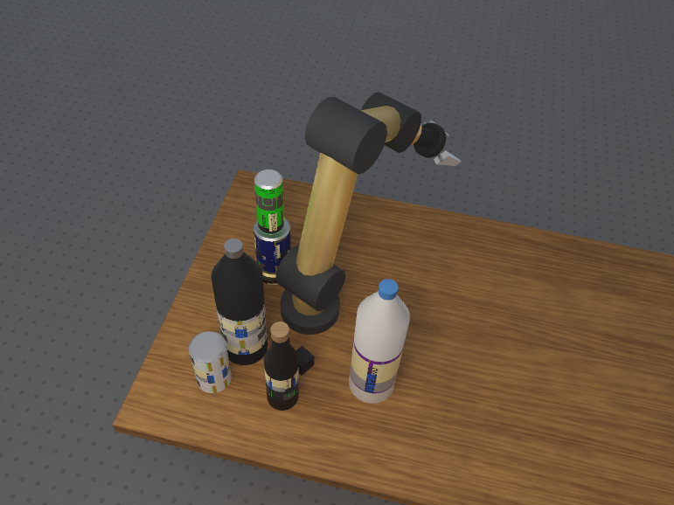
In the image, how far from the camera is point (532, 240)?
1493mm

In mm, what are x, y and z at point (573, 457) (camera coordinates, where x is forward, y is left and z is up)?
(1159, -428, -372)

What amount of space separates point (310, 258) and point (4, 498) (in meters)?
1.322

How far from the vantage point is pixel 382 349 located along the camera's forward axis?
1058 mm

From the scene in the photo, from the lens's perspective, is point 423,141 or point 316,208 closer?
point 316,208

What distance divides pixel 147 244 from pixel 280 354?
1556mm

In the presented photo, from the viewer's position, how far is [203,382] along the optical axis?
3.849ft

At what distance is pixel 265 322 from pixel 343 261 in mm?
294

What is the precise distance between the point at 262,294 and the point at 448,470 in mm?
455

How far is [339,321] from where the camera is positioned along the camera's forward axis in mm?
1324

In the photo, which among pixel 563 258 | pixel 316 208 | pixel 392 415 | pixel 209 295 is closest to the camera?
pixel 316 208

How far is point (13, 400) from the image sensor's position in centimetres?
202.9

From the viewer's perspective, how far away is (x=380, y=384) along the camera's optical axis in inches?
45.47

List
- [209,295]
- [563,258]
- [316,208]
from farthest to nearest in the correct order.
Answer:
1. [563,258]
2. [209,295]
3. [316,208]

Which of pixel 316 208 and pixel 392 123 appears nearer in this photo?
pixel 316 208

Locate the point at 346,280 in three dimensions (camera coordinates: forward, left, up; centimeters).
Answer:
(139.5, -2.1, -6.0)

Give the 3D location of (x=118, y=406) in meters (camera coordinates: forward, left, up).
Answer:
(2.032, 0.697, -0.492)

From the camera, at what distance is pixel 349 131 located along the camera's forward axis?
1010mm

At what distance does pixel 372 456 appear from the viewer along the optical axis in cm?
114.3

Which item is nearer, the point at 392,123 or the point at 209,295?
the point at 392,123

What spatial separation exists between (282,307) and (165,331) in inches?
9.50

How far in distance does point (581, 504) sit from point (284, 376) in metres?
0.561

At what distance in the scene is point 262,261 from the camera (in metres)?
1.329
